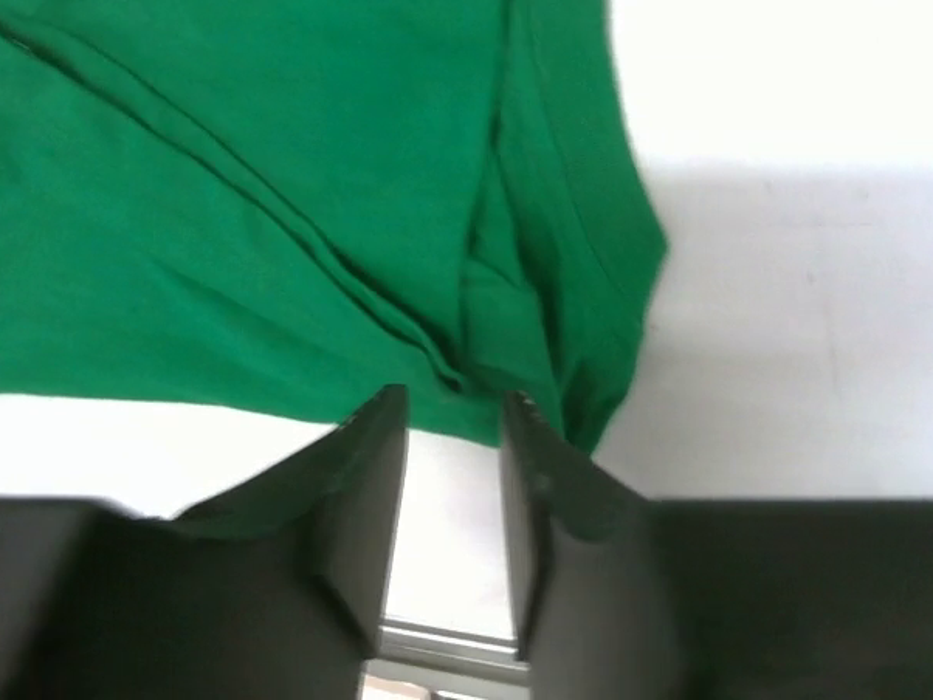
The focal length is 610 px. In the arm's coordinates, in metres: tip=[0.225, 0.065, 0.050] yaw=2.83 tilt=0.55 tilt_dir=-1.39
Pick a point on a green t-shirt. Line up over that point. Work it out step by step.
Green t-shirt: at (284, 185)
Where the gripper would land: (489, 346)
Offset right in the picture ≈ -0.064 m
Offset up in the picture ≈ 0.043 m
Picture right, in the arm's axes = (cos(yaw), sin(yaw)) = (cos(2.83), sin(2.83)) = (-0.952, 0.307)
Picture up, in the arm's axes = (-sin(yaw), cos(yaw)) = (-0.307, -0.952)
Move = offset right × picture right + offset up × picture up = -0.064 × (-0.952, 0.307) + 0.043 × (-0.307, -0.952) = (0.048, -0.061) m
Target = tip + move = (0.225, 0.065) + (0.048, -0.061) = (0.273, 0.004) m
Distance to move = √(0.048² + (-0.061)²) = 0.078 m
Lined up before moving (within 0.02 m)? 0.078 ≥ 0.02, so no
